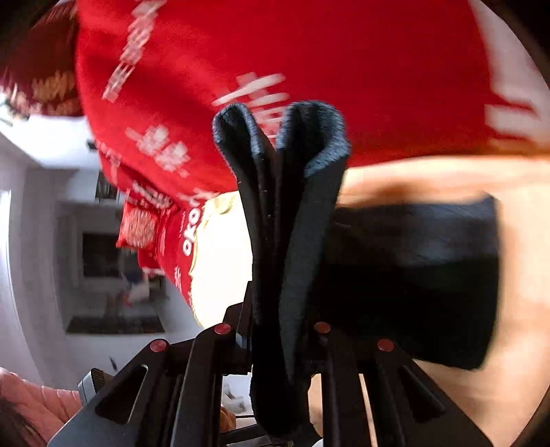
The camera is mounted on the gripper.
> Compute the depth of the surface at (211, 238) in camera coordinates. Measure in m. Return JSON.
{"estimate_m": 0.642}
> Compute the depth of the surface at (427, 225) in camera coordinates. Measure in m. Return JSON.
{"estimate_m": 0.189}
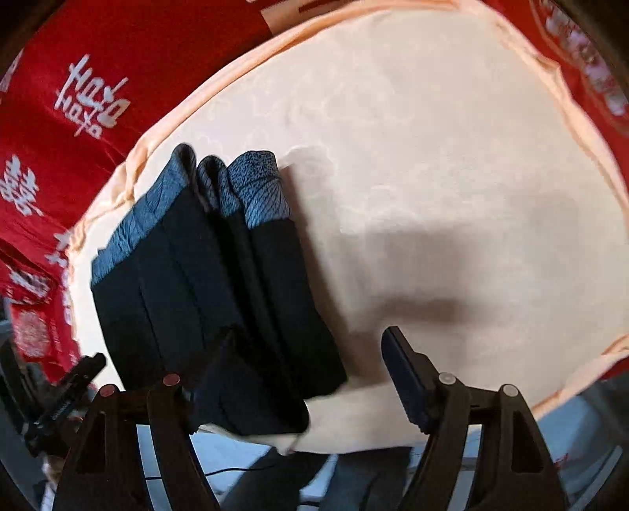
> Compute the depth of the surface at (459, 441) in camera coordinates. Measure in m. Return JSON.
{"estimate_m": 0.039}
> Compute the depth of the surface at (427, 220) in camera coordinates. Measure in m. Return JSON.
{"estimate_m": 0.151}
